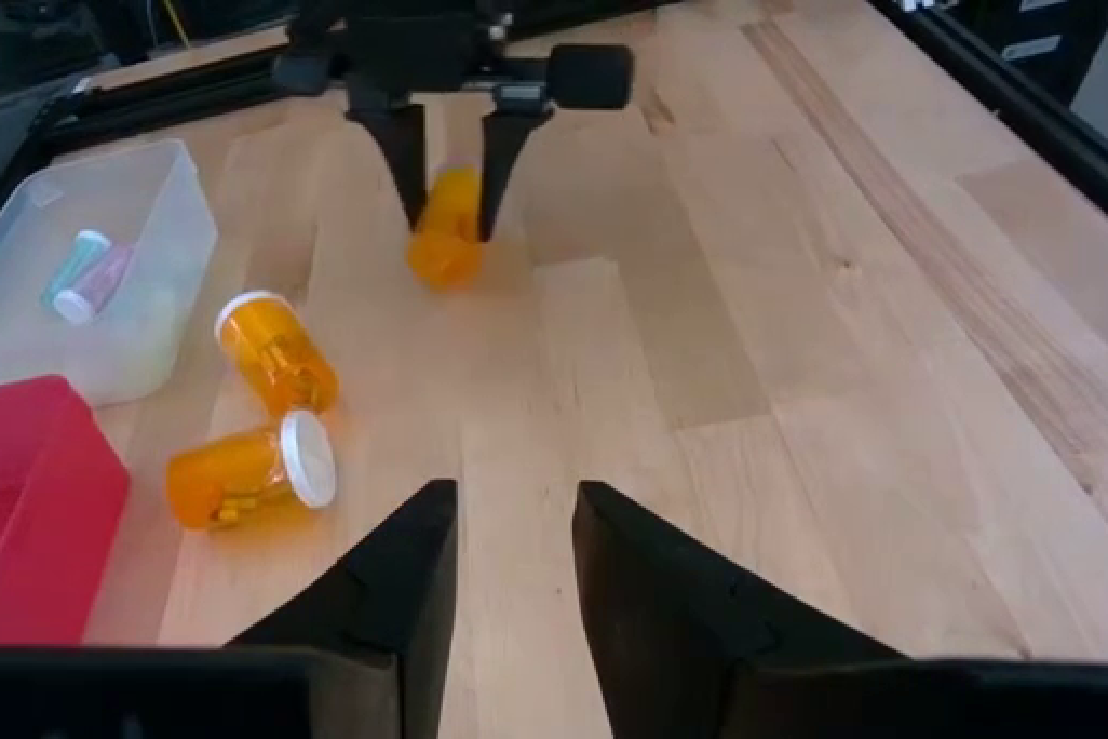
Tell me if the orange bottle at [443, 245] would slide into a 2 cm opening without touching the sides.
no
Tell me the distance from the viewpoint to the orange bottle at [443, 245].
about 39.7 cm
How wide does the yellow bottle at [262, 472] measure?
about 3.7 cm
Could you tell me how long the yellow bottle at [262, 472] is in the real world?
about 7.7 cm
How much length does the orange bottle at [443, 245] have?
about 7.1 cm
